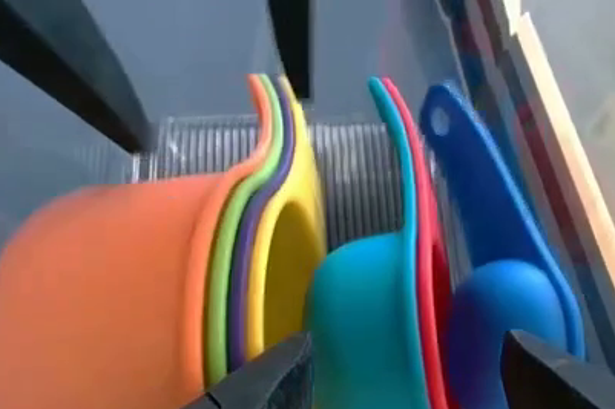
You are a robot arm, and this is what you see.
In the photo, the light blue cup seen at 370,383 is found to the left of the gripper.
